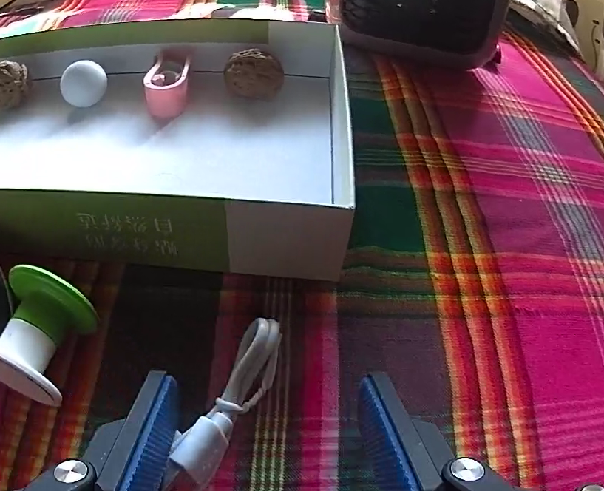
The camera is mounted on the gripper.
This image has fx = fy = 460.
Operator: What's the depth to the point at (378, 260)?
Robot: Approximately 16.7 cm.
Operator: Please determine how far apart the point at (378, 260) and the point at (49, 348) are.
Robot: Approximately 11.6 cm.
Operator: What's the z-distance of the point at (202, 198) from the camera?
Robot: Approximately 12.8 cm.
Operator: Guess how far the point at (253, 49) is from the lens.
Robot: Approximately 23.6 cm.
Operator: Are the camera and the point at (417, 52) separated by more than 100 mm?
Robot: Yes.
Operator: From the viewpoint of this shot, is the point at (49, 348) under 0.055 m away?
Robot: No.
